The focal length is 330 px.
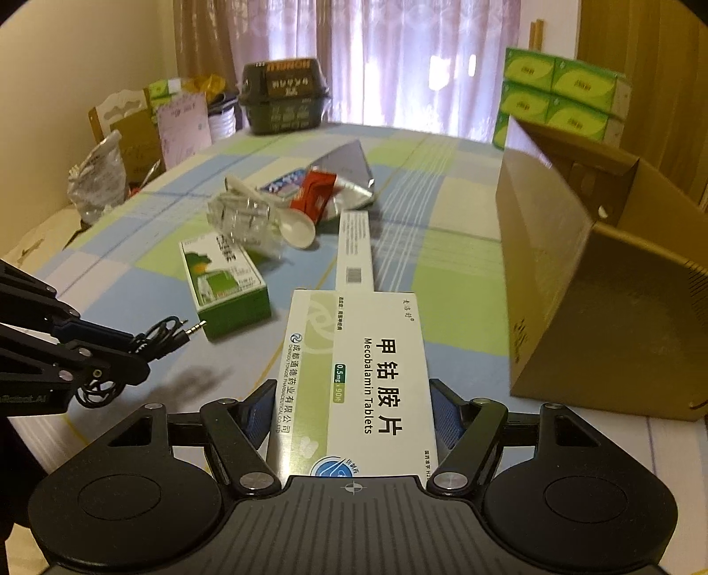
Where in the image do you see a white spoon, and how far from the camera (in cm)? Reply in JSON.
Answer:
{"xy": [299, 230], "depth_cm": 33.1}

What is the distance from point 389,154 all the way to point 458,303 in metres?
0.390

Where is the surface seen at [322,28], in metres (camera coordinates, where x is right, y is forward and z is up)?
(-0.137, 1.130, 1.287)

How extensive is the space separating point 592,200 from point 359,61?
1.375m

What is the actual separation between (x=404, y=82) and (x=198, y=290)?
5.038ft

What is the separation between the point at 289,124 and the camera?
65.1 centimetres

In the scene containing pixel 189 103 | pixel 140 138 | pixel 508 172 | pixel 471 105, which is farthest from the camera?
pixel 471 105

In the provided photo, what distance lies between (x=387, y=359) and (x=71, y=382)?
16.1 cm

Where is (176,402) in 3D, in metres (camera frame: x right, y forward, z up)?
(-0.120, 0.198, -0.066)

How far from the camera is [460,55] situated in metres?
1.108

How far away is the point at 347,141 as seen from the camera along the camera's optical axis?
0.609 meters

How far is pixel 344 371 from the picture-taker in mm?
138

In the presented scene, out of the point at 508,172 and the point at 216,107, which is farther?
the point at 216,107

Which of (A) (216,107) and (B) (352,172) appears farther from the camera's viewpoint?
(A) (216,107)

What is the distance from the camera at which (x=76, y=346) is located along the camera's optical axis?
12.7cm

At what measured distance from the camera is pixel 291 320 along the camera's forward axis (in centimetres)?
15.8

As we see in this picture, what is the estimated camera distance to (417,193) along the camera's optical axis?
0.433 metres

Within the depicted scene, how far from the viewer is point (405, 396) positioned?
131mm
